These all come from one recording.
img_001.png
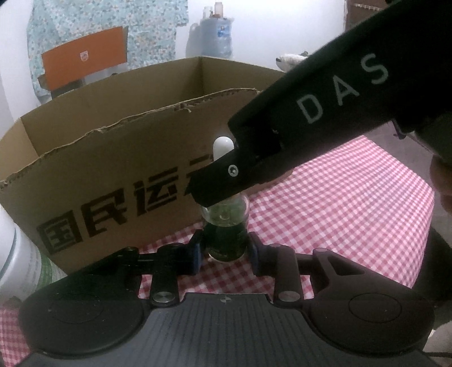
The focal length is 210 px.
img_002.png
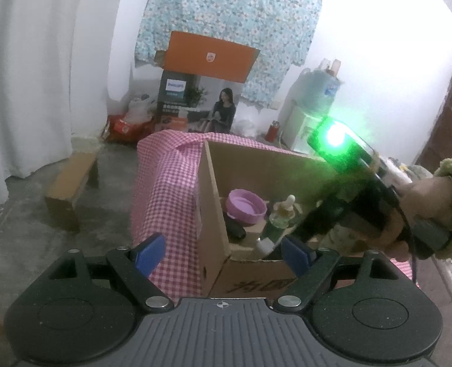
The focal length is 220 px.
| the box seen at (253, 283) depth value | 21.2 cm |
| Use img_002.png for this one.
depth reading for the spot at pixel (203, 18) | 130.2 cm |
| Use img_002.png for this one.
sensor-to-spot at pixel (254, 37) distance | 142.3 cm |
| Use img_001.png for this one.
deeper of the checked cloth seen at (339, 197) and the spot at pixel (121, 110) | The spot at pixel (121, 110) |
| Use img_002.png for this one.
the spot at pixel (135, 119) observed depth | 127.0 cm |
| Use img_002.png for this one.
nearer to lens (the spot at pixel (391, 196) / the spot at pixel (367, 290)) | The spot at pixel (367, 290) |
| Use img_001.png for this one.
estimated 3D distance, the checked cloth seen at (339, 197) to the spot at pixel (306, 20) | 246.5 cm |
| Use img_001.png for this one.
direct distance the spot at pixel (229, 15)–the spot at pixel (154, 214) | 194.1 cm |
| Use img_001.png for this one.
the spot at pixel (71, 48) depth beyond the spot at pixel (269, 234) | 42.8 cm |
